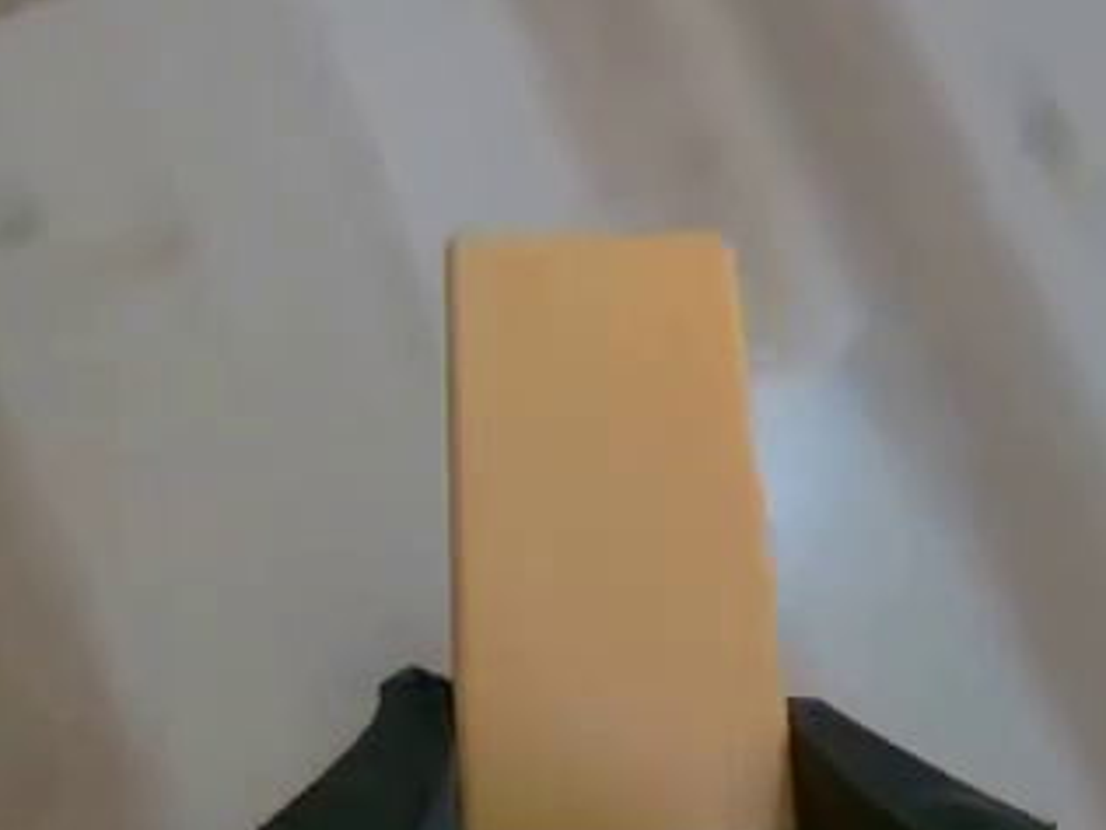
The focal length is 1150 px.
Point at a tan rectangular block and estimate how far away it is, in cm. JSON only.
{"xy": [610, 558], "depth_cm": 10.4}
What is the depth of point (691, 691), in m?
0.10
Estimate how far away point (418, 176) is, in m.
0.25
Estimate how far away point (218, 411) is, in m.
0.25
